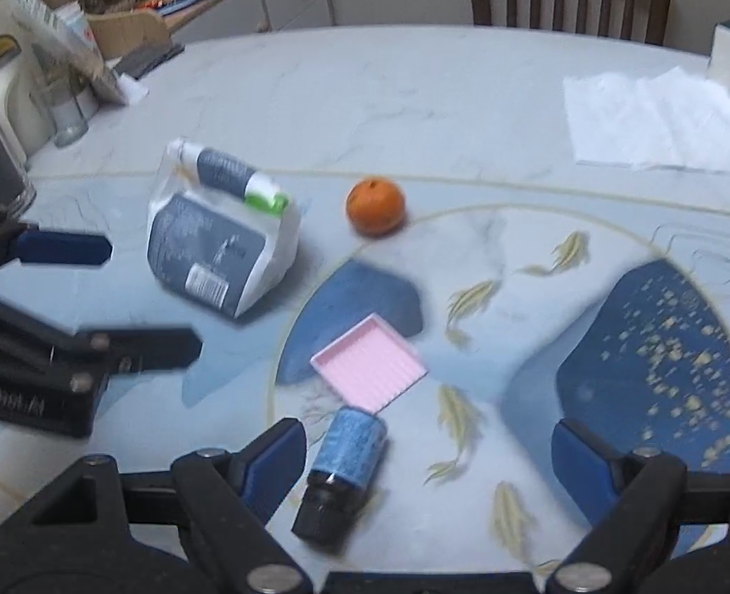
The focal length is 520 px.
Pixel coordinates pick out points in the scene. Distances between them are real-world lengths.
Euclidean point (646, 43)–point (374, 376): 105 centimetres
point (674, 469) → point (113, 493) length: 9 centimetres
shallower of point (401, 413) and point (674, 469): point (674, 469)
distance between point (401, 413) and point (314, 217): 16 centimetres
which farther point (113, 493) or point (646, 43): point (646, 43)
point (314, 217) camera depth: 36 centimetres
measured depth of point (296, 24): 105 centimetres
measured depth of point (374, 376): 26 centimetres
